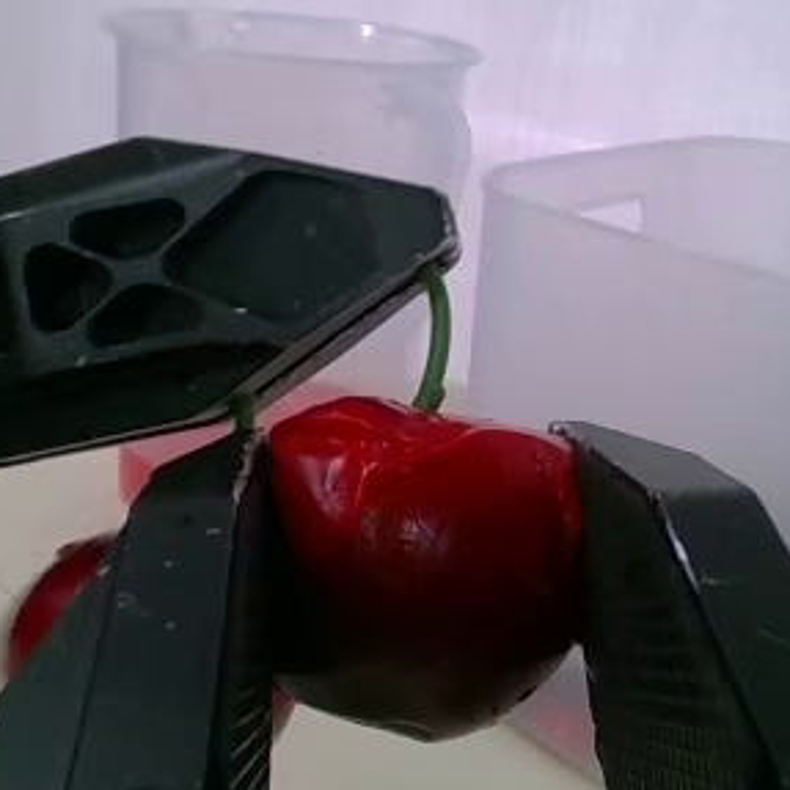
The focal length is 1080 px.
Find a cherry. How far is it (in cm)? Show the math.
Position in the image: (425, 554)
Edge pixels: (425, 414), (425, 736)
Apparent size = 736 - 414 = 322 px
Real size ≈ 2.6 cm
Depth = focal length × real size / apparent size = 1080 × 2.6 / 322 = 8.7 cm
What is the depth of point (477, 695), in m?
0.086
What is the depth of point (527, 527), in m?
0.086
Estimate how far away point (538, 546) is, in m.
0.086
